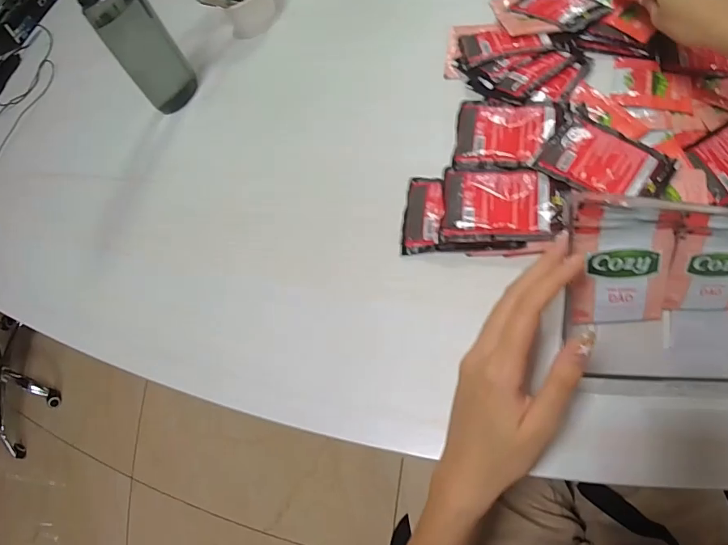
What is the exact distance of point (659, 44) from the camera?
0.365 meters

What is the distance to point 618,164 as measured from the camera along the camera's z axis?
32.5 centimetres

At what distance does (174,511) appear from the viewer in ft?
3.782

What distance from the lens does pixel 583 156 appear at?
336mm

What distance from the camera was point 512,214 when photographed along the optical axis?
342mm

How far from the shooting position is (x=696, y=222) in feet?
0.789

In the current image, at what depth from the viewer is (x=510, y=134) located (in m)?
0.369

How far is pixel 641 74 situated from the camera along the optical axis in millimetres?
366

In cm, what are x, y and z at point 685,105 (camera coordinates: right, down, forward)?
(26.4, -14.7, 33.9)

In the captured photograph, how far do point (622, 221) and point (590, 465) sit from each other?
15.9 cm

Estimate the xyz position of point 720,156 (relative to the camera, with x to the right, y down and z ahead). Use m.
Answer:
(0.271, -0.094, 0.306)

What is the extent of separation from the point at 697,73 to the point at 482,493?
397 mm

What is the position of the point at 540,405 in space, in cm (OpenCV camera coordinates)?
(9.0, 7.1, 24.1)

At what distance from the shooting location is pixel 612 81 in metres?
0.381
